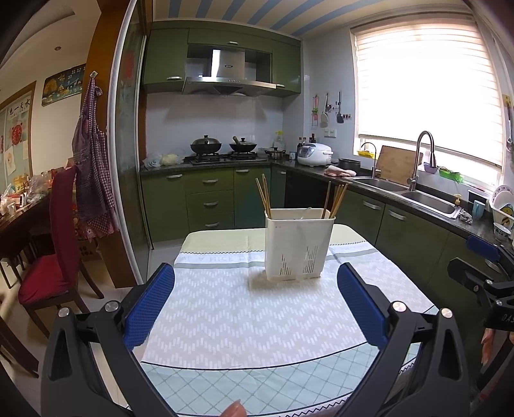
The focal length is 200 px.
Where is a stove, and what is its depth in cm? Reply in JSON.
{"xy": [213, 158], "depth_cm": 195.1}
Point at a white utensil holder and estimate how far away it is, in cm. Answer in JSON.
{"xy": [297, 233], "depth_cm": 38.9}
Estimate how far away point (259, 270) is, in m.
0.477
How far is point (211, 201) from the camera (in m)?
1.874
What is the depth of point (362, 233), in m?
1.067
